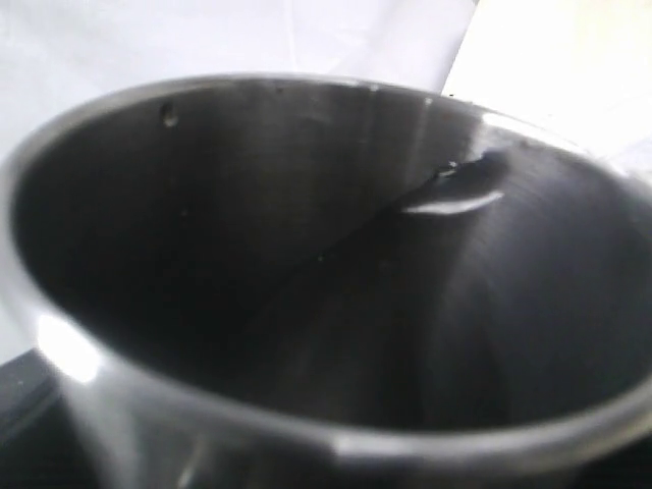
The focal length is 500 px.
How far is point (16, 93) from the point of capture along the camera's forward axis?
0.372m

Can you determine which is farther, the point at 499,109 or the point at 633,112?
the point at 499,109

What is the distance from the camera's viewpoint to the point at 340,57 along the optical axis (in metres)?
0.553

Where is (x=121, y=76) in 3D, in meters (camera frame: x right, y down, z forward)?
(-0.167, -0.119, 0.417)

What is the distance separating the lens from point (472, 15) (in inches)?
27.43

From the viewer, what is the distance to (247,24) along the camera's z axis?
1.616ft

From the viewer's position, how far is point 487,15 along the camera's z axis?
65.8 centimetres

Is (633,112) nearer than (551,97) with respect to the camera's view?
Yes

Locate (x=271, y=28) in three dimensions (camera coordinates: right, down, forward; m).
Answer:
(-0.053, -0.195, 0.508)

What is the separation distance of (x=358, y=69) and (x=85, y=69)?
11.20 inches

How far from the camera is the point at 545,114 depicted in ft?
1.478

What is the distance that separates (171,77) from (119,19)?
60 millimetres

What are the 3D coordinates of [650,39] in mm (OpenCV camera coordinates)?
(261, -146, 404)

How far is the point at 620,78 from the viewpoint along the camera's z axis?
404mm

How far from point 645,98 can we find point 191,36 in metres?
0.374

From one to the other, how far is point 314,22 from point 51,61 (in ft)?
0.871

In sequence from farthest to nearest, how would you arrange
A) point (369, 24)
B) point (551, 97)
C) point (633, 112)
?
point (369, 24) → point (551, 97) → point (633, 112)

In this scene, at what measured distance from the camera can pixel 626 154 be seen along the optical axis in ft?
1.160

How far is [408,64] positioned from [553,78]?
0.188m

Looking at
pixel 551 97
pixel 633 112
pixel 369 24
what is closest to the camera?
pixel 633 112

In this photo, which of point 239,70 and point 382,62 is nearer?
point 239,70

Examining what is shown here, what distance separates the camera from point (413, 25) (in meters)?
0.628

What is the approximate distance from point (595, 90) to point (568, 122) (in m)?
0.034
